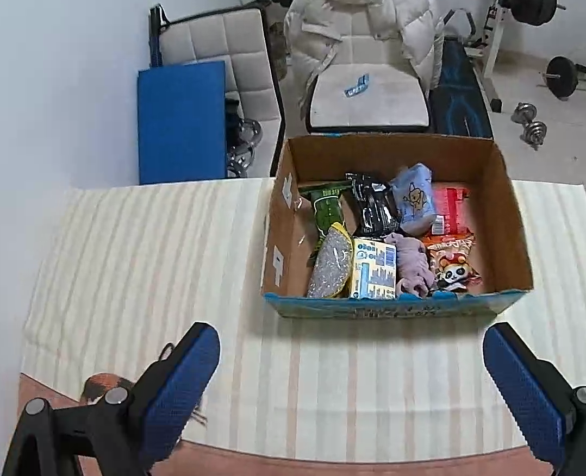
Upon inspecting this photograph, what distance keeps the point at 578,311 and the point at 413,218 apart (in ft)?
1.114

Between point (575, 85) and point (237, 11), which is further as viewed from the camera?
point (575, 85)

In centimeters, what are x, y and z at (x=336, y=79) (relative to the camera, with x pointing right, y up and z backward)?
(15.7, 63.6, -122.7)

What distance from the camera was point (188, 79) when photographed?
3.130 feet

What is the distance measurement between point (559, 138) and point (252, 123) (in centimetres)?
174.3

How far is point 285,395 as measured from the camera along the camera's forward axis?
443mm

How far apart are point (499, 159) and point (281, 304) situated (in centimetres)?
38.8

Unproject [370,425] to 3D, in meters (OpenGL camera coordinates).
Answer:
(0.098, -0.260, -0.401)

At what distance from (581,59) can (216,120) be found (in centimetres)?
263.7

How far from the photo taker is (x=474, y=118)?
1401 mm

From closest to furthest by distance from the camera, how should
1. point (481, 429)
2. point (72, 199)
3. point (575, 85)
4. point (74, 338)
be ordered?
point (481, 429) → point (74, 338) → point (72, 199) → point (575, 85)

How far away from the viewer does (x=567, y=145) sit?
55.69 inches

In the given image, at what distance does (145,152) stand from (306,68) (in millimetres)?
747

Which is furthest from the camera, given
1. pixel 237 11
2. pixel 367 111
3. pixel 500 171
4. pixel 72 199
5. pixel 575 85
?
pixel 575 85

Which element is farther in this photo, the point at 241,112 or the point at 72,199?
the point at 241,112

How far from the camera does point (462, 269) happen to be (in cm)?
42.6

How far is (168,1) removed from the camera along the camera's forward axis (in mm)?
952

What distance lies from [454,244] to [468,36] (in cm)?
199.0

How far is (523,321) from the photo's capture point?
0.420 meters

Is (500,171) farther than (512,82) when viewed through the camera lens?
No

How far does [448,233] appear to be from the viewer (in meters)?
0.474

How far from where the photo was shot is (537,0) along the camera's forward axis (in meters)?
1.014

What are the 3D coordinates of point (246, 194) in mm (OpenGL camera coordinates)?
(-89, 81, -625)
